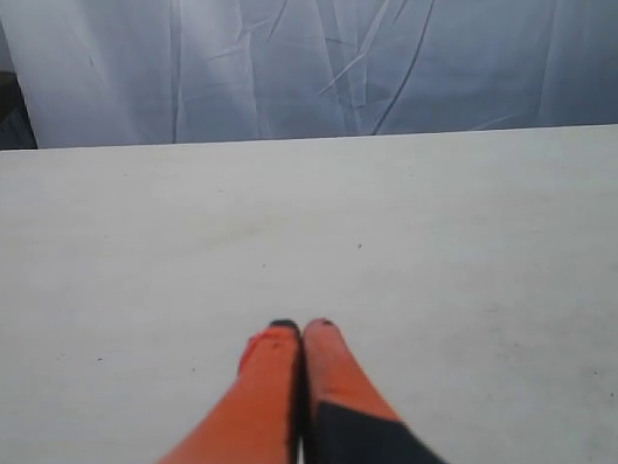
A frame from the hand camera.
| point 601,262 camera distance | 472 millimeters. |
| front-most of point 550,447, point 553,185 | Point 550,447. |
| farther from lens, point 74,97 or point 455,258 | Point 74,97. |
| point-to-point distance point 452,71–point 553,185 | 283 millimeters. |
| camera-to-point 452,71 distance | 799 millimeters. |
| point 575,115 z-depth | 840 millimeters. |
